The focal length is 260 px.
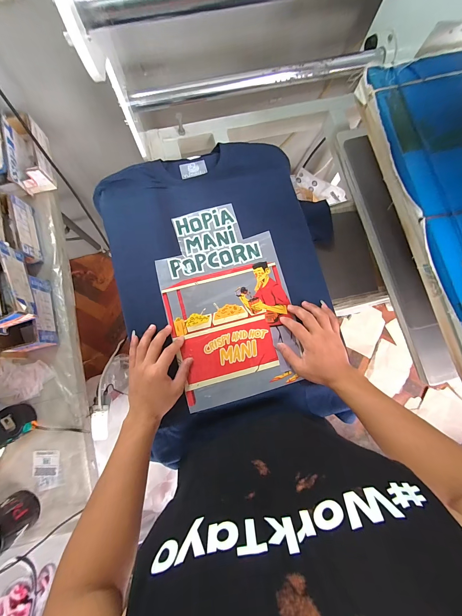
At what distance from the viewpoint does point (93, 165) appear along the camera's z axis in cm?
85.7

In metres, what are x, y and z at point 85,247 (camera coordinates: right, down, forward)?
(-0.835, -0.343, 1.460)

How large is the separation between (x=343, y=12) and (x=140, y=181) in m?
0.663

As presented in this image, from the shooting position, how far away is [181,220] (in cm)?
54.0

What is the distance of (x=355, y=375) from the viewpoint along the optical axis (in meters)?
0.435

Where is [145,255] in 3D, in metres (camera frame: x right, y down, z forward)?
(-0.175, -0.107, 0.524)

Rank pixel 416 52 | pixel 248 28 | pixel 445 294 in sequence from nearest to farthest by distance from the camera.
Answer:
pixel 445 294, pixel 416 52, pixel 248 28

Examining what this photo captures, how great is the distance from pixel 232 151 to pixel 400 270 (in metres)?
0.461

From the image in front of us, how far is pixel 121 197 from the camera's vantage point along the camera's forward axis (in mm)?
558

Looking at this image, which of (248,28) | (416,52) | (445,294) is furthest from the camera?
(248,28)

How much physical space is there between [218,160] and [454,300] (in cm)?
53.9

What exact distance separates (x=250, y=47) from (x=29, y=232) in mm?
739

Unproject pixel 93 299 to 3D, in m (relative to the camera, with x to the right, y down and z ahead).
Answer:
(-0.805, -0.050, 1.493)

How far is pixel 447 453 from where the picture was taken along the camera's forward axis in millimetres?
339

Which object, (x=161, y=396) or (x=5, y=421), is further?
(x=5, y=421)

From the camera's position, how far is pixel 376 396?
41.0cm

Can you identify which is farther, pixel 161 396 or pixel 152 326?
pixel 152 326

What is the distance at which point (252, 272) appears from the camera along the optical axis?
531 mm

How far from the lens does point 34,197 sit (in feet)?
2.229

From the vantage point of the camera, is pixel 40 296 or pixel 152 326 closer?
pixel 152 326

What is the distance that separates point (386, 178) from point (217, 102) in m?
0.553

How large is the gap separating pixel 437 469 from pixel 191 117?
3.165 feet

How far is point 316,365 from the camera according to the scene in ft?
1.482
